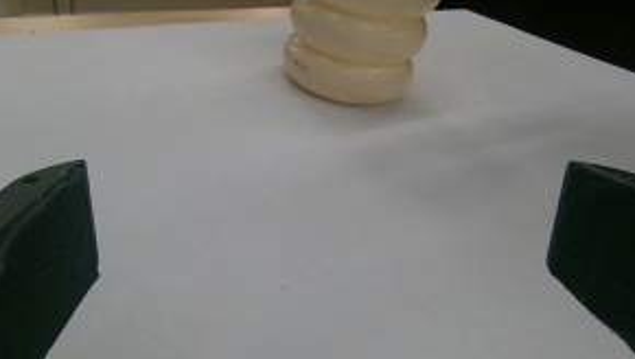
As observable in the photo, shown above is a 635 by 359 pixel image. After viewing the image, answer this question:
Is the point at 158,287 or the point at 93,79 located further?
the point at 93,79

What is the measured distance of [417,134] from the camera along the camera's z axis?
1.132ft

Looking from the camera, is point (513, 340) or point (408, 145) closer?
point (513, 340)

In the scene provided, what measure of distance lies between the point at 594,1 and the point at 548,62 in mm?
265

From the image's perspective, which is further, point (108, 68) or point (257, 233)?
point (108, 68)

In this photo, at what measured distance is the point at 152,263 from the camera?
0.192m

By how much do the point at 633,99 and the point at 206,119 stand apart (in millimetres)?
439

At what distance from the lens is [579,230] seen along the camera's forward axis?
0.314ft

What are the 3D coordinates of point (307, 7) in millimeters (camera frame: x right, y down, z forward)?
(-8, -122, 335)

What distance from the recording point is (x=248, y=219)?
8.98 inches

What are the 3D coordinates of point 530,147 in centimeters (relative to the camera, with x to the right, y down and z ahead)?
(15.5, -2.4, 36.5)

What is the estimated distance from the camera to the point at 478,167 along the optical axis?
1.057ft

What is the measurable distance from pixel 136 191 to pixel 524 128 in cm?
30.6

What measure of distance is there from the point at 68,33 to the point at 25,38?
3.4 cm

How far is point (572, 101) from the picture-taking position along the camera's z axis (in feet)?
1.535

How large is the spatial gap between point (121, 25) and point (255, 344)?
386 millimetres

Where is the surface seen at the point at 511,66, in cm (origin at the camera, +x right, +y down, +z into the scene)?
(20.4, -12.0, 52.5)

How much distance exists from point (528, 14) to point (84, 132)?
0.782 m

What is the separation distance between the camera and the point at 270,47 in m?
0.435

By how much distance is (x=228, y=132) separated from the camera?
0.293m

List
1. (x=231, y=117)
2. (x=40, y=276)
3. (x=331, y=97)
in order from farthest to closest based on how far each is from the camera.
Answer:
(x=331, y=97) > (x=231, y=117) > (x=40, y=276)

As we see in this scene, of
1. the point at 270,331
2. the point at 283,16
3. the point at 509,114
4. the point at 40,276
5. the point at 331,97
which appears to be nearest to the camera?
the point at 40,276

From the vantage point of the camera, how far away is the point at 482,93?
443 millimetres
